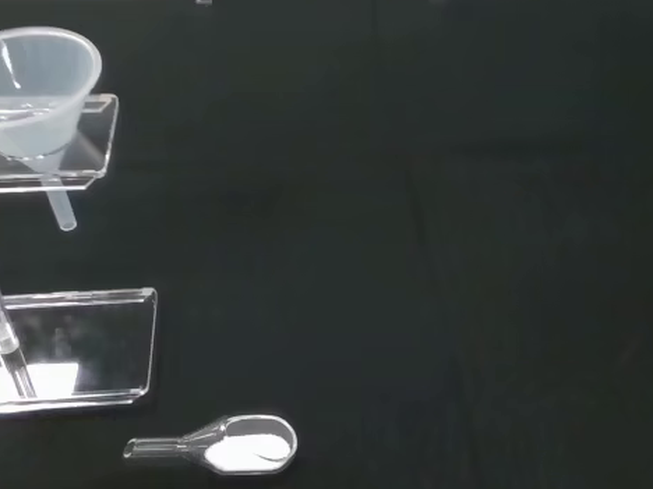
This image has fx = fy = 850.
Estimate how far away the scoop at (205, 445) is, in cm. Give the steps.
Real size ~ 10.7 cm
Opposite edges: (127, 445), (296, 445)
Size in the image = 296 - 127 = 169 px
Depth = focal length * real size / size in the image = 850 * 10.7 / 169 = 53.8 cm
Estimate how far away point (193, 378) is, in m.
0.581
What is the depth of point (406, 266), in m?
0.662
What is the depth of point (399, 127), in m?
0.798
